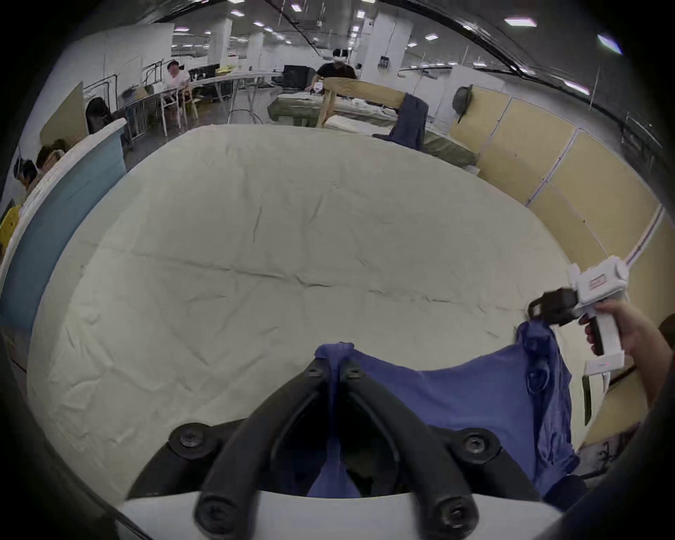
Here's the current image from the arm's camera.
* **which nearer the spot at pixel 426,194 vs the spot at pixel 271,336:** The spot at pixel 271,336
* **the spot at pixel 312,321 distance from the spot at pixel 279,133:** 0.645 meters
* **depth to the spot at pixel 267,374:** 0.170 meters
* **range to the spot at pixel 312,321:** 0.212 meters
